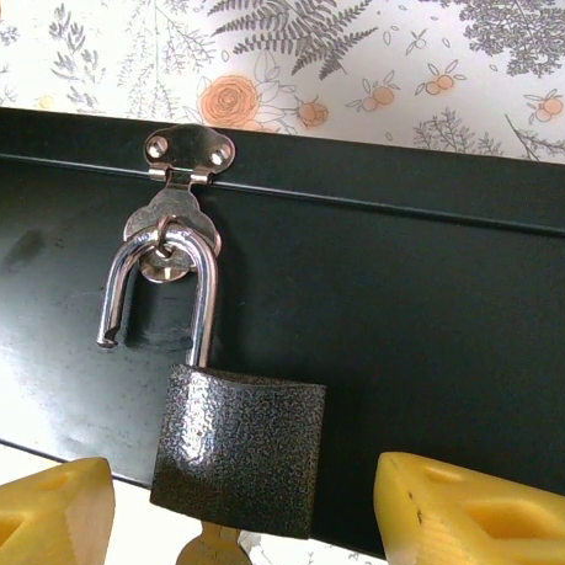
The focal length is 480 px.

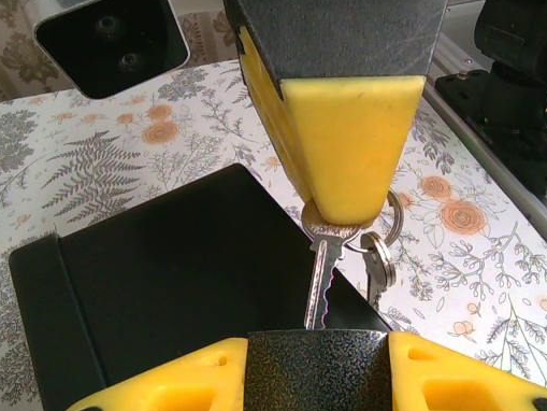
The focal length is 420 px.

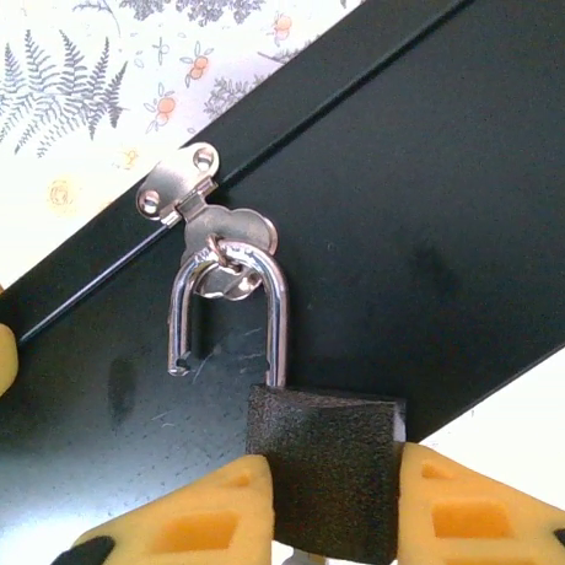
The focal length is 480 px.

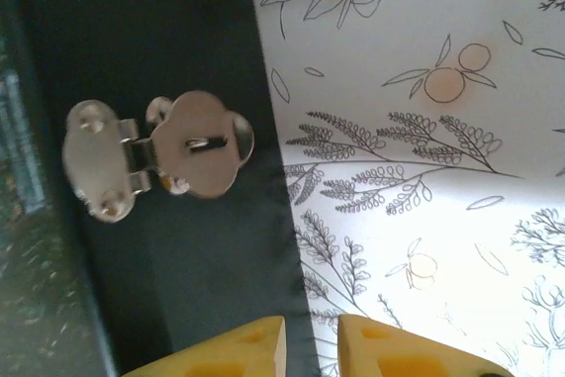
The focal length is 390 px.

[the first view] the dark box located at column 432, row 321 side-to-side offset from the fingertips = Right by 4.0cm.
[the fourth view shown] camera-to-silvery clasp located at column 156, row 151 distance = 8.2cm.
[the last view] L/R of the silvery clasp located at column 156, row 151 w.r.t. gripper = Left.
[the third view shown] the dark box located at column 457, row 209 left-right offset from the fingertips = Right by 2.8cm.
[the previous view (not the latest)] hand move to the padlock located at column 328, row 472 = Left by 0.1cm, up by 0.9cm and back by 0.8cm.
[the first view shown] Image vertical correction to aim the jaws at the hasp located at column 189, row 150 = Up.
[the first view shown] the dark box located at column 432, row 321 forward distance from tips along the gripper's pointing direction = 1.9cm.
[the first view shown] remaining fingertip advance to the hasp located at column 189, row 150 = 4.6cm.
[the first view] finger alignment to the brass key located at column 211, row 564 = Left by 0.6cm and down by 1.0cm.
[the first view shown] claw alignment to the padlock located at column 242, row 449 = Left by 0.1cm and up by 1.1cm.
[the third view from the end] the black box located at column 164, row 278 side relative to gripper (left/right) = Left.
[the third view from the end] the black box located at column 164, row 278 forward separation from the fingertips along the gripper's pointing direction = 3.8cm.
